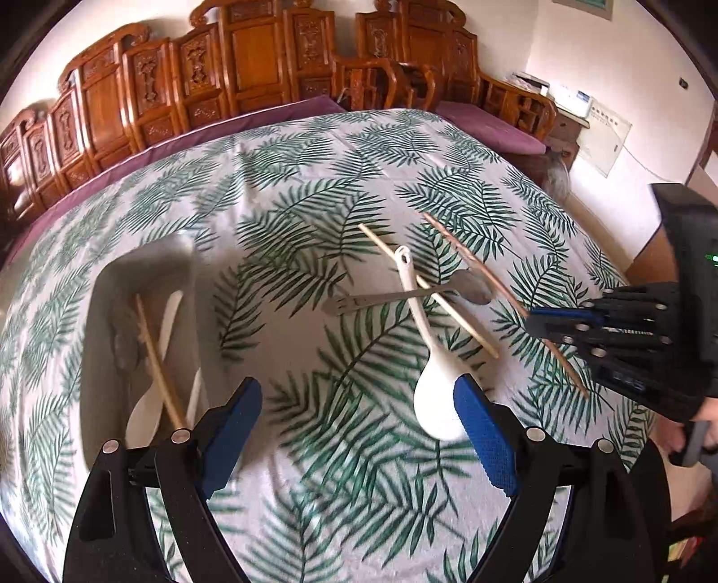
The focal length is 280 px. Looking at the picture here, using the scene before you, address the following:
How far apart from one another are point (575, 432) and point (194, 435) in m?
0.281

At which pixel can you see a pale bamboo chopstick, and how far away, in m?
(431,294), 0.246 m

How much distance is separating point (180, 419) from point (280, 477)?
8.3 centimetres

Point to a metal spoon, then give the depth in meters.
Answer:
(404, 298), 0.245 meters

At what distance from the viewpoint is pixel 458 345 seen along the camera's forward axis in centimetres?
22.3

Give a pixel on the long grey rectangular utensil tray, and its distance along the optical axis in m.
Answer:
(148,269), 0.219 m

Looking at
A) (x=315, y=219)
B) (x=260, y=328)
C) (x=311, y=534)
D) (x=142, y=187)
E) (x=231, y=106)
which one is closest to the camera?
(x=311, y=534)

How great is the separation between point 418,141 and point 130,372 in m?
0.572

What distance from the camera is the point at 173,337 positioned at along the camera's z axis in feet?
0.678

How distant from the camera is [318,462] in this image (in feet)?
0.549

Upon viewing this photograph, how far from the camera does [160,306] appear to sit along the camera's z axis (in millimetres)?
223

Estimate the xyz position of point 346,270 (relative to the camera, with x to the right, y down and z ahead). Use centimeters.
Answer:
(-1.2, -3.3, 26.2)

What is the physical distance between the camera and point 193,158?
16.36 inches

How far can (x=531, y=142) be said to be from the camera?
0.840 metres

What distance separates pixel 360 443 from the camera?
6.94 inches

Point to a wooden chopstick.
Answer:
(157, 363)

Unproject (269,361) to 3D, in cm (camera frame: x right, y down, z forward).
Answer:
(-7.0, 4.4, 20.7)

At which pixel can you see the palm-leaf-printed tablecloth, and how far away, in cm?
(314,189), 34.1 cm

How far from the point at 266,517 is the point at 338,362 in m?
0.132

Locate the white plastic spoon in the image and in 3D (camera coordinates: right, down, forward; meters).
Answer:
(433, 381), at (0.053, 0.054, 0.185)

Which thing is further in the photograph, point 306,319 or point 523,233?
point 523,233

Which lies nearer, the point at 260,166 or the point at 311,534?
the point at 311,534

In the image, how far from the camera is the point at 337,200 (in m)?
0.326
